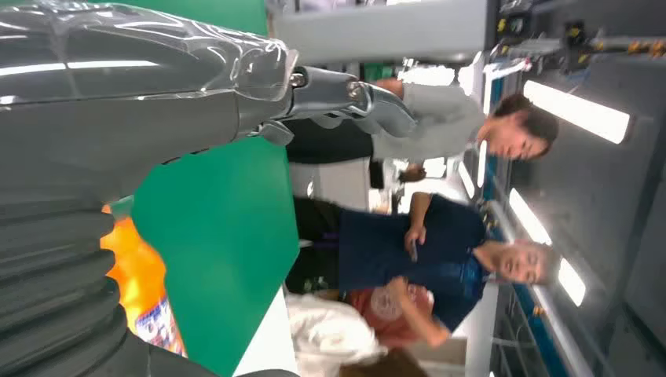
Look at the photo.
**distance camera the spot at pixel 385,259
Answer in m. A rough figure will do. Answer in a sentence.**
Measured from the camera, the spot at pixel 385,259 is 1.4 m away.

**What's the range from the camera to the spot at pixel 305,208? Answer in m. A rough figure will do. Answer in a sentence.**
The spot at pixel 305,208 lies at roughly 1.5 m from the camera.

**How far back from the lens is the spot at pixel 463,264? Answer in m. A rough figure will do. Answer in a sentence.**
From where the picture was taken, the spot at pixel 463,264 is about 1.4 m away.

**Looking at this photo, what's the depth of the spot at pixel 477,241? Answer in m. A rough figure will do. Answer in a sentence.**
The distance from the camera to the spot at pixel 477,241 comes out to 1.4 m.

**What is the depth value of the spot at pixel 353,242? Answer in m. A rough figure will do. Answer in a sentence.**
The estimated depth of the spot at pixel 353,242 from the camera is 1.5 m.

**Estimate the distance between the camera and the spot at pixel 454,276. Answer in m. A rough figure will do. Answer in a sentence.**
The estimated depth of the spot at pixel 454,276 from the camera is 1.4 m.

